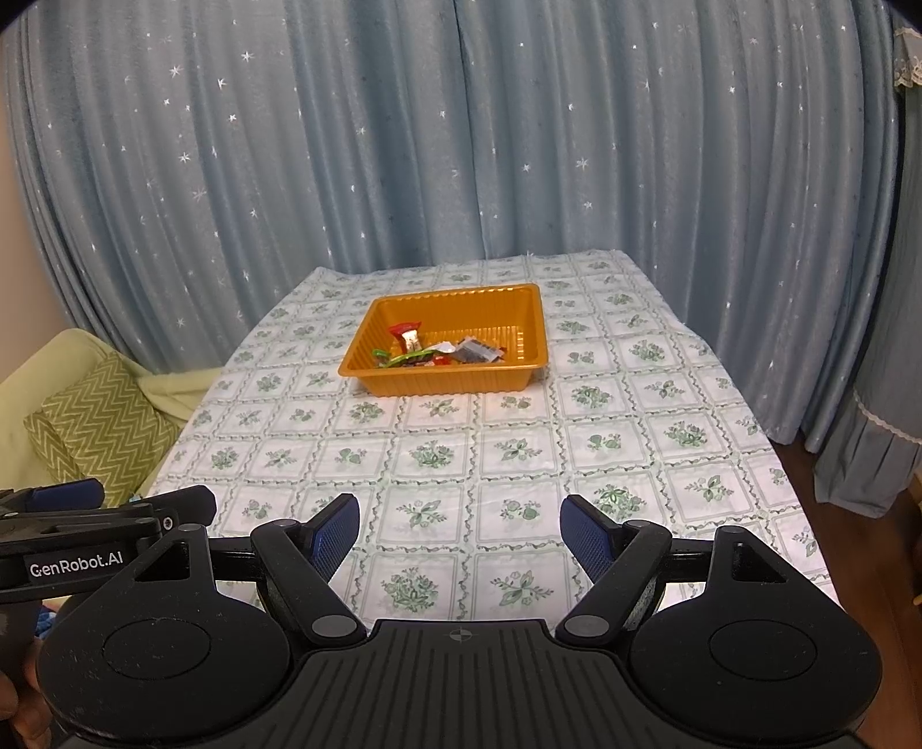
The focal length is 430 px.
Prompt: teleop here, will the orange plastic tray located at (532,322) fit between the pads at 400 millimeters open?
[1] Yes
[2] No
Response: 1

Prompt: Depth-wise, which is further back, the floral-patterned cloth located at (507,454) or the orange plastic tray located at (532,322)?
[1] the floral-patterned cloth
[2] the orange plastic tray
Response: 2

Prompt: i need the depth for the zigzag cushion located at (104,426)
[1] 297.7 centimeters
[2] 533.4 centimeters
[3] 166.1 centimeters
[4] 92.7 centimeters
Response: 4

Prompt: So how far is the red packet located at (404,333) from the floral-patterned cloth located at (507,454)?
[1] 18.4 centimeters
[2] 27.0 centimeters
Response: 2

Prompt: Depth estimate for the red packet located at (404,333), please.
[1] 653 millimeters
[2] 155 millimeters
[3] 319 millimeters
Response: 1

